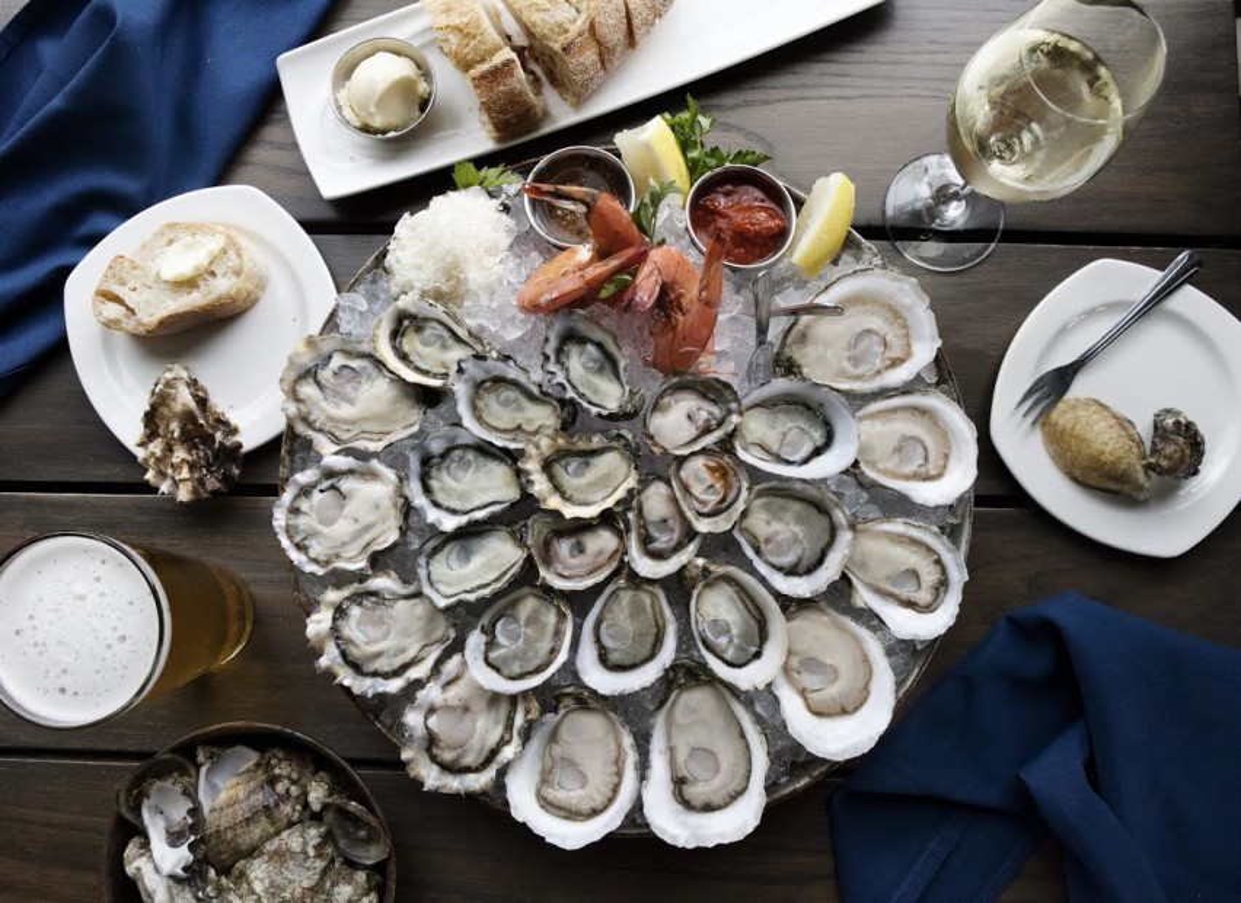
**Report the point-to-point distance between the white round plate at (210, 345) and the silver fork at (1136, 312). Use centimeters. Number only.**
57.1

**Depth estimate for the white round plate at (210, 345), please. Use centimeters. Number only.**
81.6

**So how far away from us is the silver fork at (1136, 312) in this picture, in centimeters? Number only.**
78.5

**What depth does the camera see the raw oyster meat at (704, 765) at, in centimeters? Number only.**
73.1

**What's the camera's distance to the bread slice at (179, 296), in centimeters? Number only.**
79.3

**If I'm looking through this camera, how far away is the round metal serving tray, in centimeters? Number only.**
72.7

**Please tell me the depth of the oyster platter as seen from the camera. Use centimeters. Number only.**
73.7

**Estimate how far from the lens the point at (143, 53) is. Use centimeters. Number only.**
81.9

